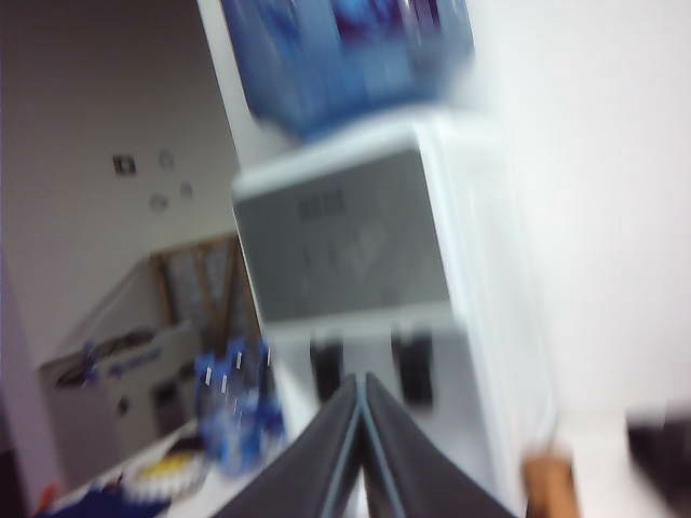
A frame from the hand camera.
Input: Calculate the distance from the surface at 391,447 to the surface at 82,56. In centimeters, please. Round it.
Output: That's roughly 316 centimeters.
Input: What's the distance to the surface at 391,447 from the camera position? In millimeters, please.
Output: The depth is 74 millimeters.
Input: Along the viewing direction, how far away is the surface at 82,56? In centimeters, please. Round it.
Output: The surface at 82,56 sits about 265 centimeters away.
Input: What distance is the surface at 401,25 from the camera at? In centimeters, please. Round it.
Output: It's roughly 53 centimeters from the lens.
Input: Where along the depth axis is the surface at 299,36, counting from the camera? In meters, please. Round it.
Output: About 0.53 meters from the camera.
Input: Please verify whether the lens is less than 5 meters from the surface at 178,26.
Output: yes
